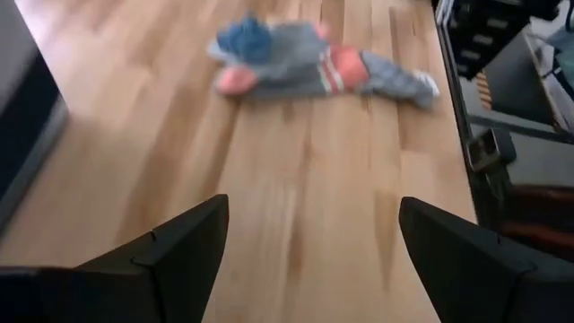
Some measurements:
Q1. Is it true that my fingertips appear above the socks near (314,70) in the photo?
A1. No.

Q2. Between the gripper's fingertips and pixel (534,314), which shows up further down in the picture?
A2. In the picture, pixel (534,314) appears further down.

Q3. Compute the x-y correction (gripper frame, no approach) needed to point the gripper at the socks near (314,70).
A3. The gripper should go 2.7 cm right and 3.8 cm up.

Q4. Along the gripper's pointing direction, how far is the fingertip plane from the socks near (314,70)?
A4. About 37.5 cm, forward only.

